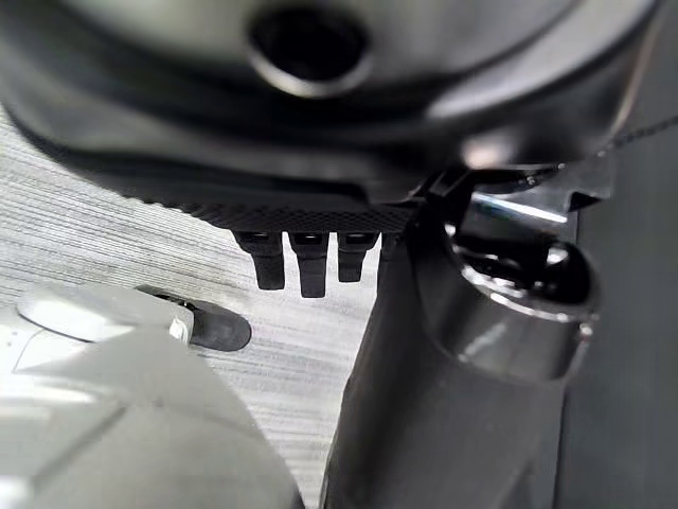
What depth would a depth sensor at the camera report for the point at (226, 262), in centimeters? 56.0
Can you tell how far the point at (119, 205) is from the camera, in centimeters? 50.2
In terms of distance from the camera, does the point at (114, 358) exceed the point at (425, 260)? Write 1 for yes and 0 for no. 1
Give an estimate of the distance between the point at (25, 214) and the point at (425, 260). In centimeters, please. 63.1
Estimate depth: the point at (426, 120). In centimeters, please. 4.9
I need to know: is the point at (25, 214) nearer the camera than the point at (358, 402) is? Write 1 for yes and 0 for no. 0
